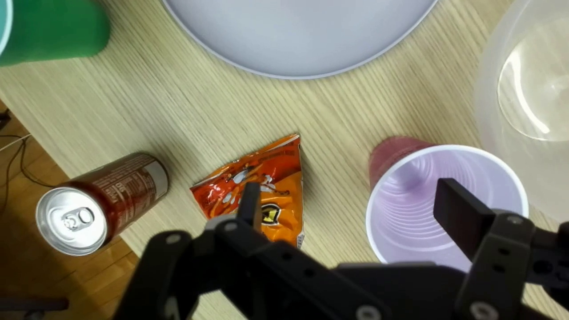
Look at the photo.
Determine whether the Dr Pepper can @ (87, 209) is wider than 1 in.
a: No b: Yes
b: Yes
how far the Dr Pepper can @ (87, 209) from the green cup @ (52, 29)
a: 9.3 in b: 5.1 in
b: 5.1 in
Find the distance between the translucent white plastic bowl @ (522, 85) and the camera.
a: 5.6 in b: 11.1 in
b: 11.1 in
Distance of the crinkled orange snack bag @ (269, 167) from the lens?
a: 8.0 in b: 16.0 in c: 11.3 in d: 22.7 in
c: 11.3 in
